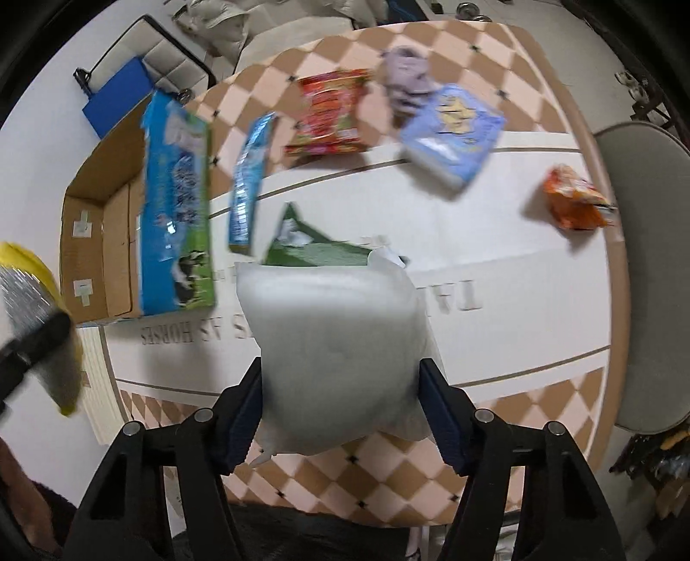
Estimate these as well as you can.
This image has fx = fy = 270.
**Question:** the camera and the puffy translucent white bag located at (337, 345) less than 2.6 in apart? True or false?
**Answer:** False

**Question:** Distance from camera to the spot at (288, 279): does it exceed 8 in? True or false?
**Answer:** False

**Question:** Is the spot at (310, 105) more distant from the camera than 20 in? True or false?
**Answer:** False

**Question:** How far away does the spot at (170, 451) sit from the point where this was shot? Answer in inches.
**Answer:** Around 2.3 in

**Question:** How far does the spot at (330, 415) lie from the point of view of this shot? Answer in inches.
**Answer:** Around 4.3 in

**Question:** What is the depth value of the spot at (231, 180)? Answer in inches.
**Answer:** Around 9.4 in

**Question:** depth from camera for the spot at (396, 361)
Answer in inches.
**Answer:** Around 4.3 in

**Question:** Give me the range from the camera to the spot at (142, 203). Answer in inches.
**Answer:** Around 6.7 in

